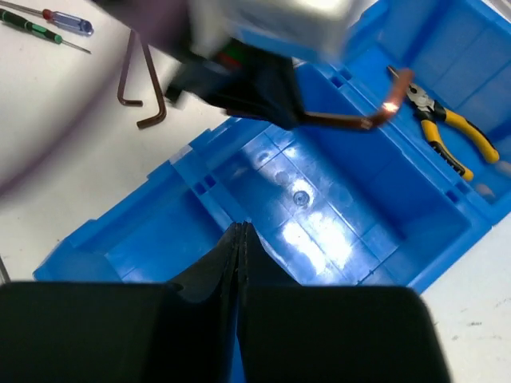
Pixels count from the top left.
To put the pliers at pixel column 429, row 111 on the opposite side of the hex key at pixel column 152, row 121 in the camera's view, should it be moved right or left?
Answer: left
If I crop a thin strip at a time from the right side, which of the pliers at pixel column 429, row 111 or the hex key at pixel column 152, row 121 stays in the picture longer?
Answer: the hex key
